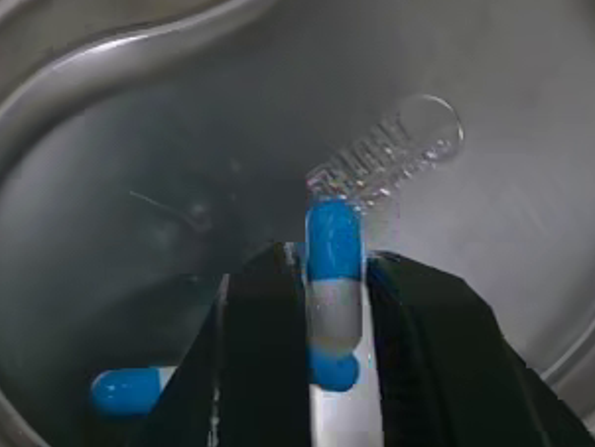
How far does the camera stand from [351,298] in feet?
0.341

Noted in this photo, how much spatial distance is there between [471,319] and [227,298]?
0.082ft

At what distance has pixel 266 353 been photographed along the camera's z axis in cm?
7.2

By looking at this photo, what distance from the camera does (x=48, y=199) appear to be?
0.442ft

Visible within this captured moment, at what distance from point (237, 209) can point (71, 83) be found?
0.038 meters

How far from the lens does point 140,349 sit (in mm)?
133

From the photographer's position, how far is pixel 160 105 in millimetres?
144

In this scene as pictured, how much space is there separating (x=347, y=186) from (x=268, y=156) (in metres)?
0.017

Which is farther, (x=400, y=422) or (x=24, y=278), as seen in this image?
(x=24, y=278)

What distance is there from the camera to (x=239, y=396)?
6.6 cm

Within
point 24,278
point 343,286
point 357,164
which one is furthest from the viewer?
point 357,164

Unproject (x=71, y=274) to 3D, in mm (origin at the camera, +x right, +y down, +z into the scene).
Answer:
(-39, 9, 133)

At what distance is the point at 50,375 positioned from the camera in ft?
0.416

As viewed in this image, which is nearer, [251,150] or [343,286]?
[343,286]

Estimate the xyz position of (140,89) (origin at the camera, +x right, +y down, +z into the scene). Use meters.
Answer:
(-0.030, -0.025, 0.144)

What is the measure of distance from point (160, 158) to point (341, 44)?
1.74 inches

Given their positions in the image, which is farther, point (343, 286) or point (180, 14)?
point (180, 14)

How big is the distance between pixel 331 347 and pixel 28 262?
2.32 inches

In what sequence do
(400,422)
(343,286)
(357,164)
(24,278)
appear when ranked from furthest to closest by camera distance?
(357,164) > (24,278) > (343,286) > (400,422)

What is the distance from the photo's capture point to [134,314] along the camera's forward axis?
0.440 ft

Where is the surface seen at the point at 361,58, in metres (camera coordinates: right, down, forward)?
(0.013, -0.034, 0.157)

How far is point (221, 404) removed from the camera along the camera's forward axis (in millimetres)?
66
